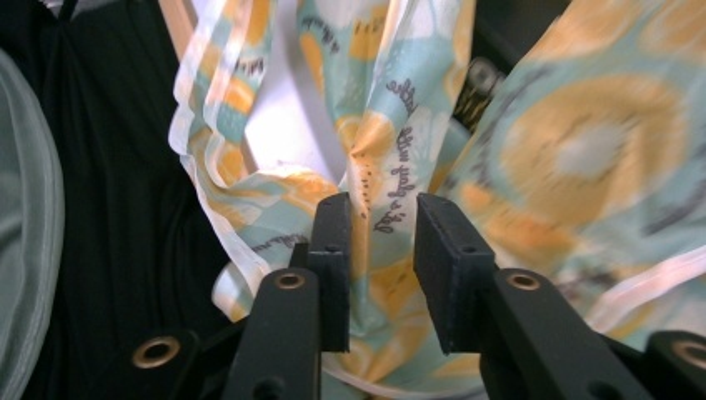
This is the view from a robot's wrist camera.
How far into the scene is the surface at column 120, row 124, counting from the camera (inches)? Leave out the unit. 10.5
How far into the scene is the surface at column 65, row 239, counting from the camera (inches)? Leave out the unit. 8.3
How far into the scene is the surface at column 120, row 94, counting from the camera (inches)? Leave out the unit. 11.2
How far into the scene is the surface at column 129, row 70, counting from the camera (inches)? Leave out the unit. 11.6
How far into the scene is the surface at column 312, row 299, counting from the camera (inches)? Leave out the unit. 2.5
How far into the scene is the surface at column 463, row 334, counting from the camera (inches)? Leave out the unit. 2.8
Could you estimate how far the surface at column 378, row 110 is from the camera (inches)? Leave out the unit. 3.8
